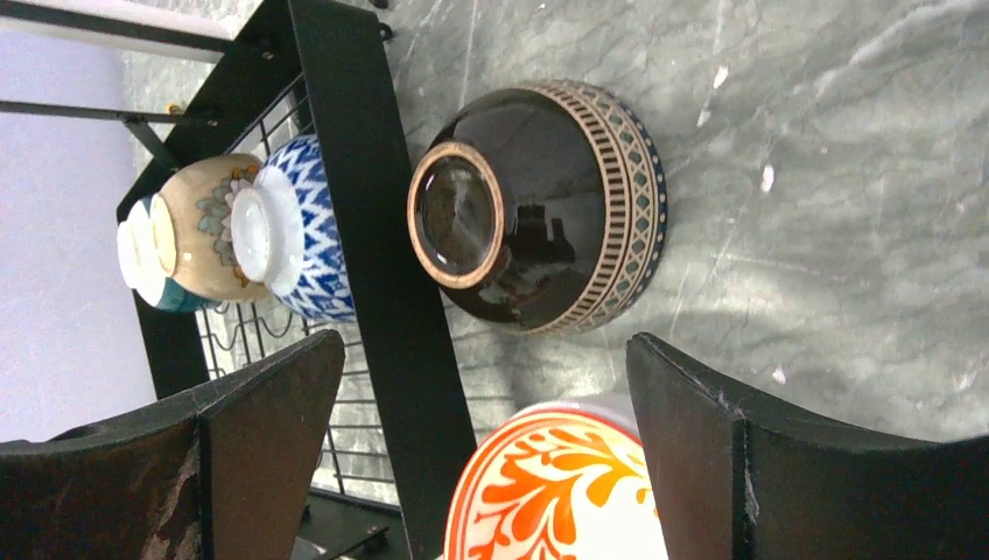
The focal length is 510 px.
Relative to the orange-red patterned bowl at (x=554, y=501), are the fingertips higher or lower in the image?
higher
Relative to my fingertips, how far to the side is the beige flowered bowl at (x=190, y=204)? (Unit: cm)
left by 19.8 centimeters
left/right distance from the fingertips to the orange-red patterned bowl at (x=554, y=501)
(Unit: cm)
right by 2.7 centimeters
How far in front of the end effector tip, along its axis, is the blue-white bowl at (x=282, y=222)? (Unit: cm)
10.0 centimeters
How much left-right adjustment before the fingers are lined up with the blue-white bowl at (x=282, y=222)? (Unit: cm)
left by 10.4 centimeters
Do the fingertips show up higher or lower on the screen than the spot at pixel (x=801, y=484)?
higher
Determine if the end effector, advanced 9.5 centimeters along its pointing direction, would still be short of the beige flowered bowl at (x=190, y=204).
yep
